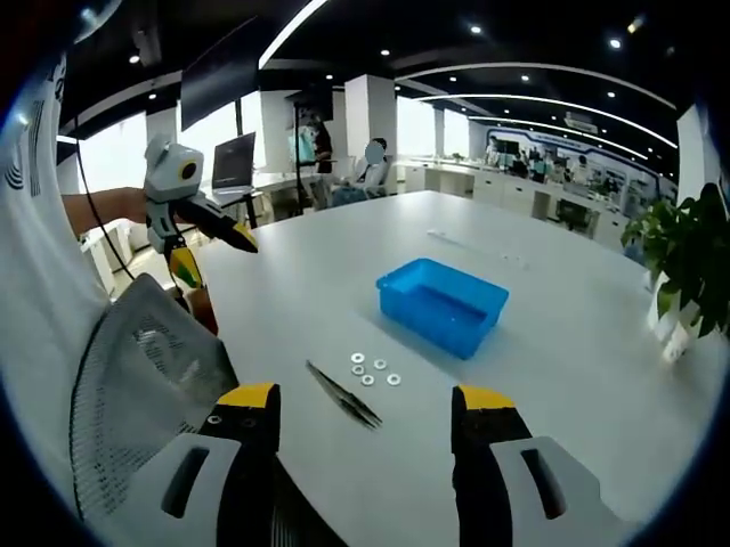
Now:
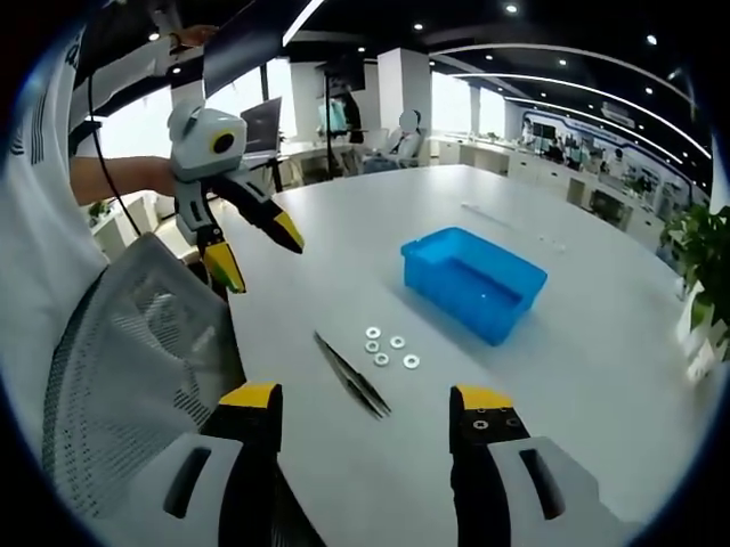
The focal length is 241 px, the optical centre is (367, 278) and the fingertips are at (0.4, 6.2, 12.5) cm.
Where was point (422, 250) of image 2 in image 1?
[395, 282]
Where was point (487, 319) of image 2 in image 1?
[456, 337]
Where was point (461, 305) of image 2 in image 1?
[433, 328]
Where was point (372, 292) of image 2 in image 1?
[352, 322]
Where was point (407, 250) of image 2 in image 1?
[382, 283]
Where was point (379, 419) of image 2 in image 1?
[373, 430]
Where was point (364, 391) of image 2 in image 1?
[357, 408]
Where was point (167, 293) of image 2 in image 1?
[164, 329]
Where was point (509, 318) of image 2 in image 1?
[476, 334]
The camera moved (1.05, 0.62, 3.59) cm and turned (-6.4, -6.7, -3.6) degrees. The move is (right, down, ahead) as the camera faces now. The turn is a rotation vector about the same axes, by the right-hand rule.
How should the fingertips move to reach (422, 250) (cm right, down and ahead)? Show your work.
Same point in image 1: (395, 282)
Lens distortion: small
With the camera's turn undone = (395, 282) rotated by (6.4, 6.7, 3.6) degrees = (425, 258)
Shift in y = 258 - 250 = 8 px, too small to triangulate
Depth by eye ~ 33.1 cm
Right of the camera ~ 7.7 cm
Down from the camera ~ -4.0 cm
From the fingertips = (right, down, depth) - fingertips = (7.7, -4.0, 33.1) - (0.4, 6.2, 12.5) = (7.3, -10.2, 20.6) cm
If I closed now, would that point be between the fingertips? no
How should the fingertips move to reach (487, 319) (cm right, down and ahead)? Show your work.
Same point in image 1: (456, 337)
Lens distortion: small
With the camera's turn undone = (456, 337) rotated by (6.4, 6.7, 3.6) degrees = (484, 318)
Shift in x = 484 - 487 = -3 px, too small to triangulate
Depth by eye ~ 22.9 cm
Right of the camera ~ 12.6 cm
Down from the camera ~ 4.3 cm
From the fingertips = (right, down, depth) - fingertips = (12.6, 4.3, 22.9) - (0.4, 6.2, 12.5) = (12.2, -1.9, 10.4) cm
If I closed now, would that point be between the fingertips? no
